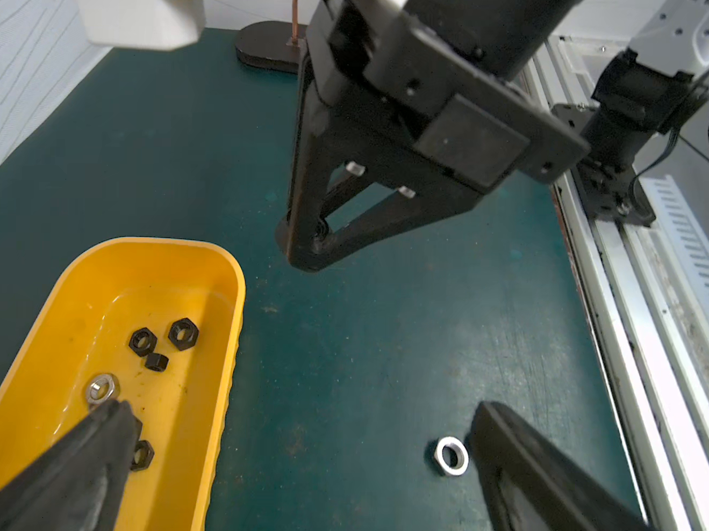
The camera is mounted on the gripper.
how far sideways is the black nut @ column 185, row 332 from the tool tip
Report lengths in meters.
Answer: 0.112 m to the left to line up with the black nut @ column 185, row 332.
How far must I push the gripper forward so the fingertips line up with the black nut @ column 185, row 332? Report lengths in meters.
Answer: 0.199 m more.
